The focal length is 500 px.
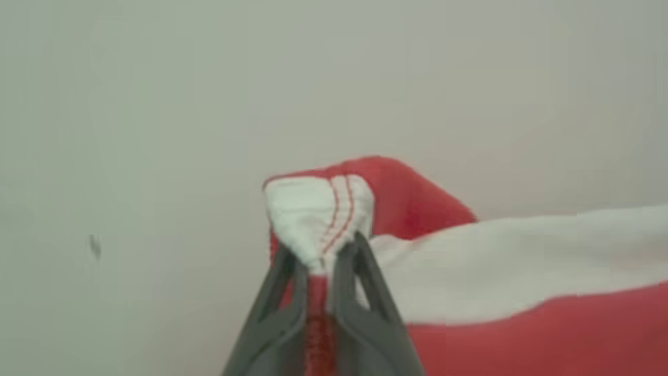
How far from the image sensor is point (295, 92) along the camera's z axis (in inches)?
9.77

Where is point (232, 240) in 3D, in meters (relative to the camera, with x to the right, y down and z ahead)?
(-0.051, 0.026, 0.245)

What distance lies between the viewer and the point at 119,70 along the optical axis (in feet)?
0.675

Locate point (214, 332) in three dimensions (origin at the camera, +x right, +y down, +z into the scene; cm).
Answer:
(-6.2, 7.6, 25.1)

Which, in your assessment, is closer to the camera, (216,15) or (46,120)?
(46,120)

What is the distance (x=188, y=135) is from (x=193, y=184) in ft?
0.075

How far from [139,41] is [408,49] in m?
0.163

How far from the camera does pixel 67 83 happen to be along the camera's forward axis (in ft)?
0.654

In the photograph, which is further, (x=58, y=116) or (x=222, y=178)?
(x=222, y=178)

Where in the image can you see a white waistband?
[632,255]

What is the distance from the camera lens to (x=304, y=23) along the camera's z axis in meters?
0.259

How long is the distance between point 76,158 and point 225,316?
4.18 inches

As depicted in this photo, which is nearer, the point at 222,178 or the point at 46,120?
the point at 46,120

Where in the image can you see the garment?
(632, 353)

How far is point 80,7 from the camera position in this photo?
221 mm

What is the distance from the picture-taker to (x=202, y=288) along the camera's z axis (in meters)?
0.243

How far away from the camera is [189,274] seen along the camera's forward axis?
23.8 centimetres

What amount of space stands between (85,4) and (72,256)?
11.3 centimetres

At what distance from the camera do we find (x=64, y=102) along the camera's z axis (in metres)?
0.200
